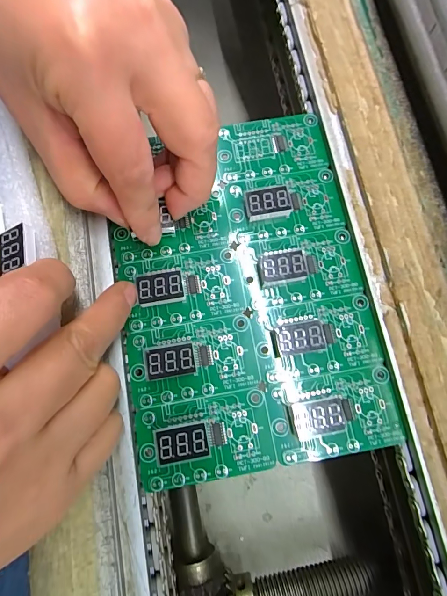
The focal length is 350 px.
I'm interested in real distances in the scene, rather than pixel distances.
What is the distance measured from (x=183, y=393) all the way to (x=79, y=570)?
80mm

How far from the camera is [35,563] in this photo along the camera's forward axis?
5.63 inches

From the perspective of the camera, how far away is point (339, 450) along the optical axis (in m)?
0.17

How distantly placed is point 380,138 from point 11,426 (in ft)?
0.69

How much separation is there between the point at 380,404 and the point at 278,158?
0.459 feet

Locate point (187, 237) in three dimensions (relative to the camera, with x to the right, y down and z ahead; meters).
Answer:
(-0.019, -0.032, 0.187)

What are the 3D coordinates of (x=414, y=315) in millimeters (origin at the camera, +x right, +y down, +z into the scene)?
(92, 8, 170)

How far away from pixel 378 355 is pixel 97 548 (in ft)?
0.49

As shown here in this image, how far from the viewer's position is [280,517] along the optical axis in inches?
10.11

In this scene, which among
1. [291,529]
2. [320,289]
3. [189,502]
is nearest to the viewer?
[320,289]

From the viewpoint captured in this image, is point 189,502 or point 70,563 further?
point 189,502

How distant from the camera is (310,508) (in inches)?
10.17

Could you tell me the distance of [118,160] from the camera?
0.426 feet

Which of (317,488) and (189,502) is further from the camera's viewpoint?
(317,488)

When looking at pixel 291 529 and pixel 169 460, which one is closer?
pixel 169 460

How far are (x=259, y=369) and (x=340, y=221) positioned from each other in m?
0.09

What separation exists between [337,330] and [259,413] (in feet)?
0.18

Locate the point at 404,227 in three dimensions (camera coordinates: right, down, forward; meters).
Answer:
(0.092, -0.036, 0.180)

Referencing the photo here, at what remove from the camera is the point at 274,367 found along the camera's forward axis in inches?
6.81

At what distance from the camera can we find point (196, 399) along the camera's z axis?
0.17 metres

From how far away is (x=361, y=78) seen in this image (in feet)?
0.65

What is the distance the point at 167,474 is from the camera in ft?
0.53

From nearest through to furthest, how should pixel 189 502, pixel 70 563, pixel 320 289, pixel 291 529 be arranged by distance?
pixel 70 563
pixel 320 289
pixel 189 502
pixel 291 529
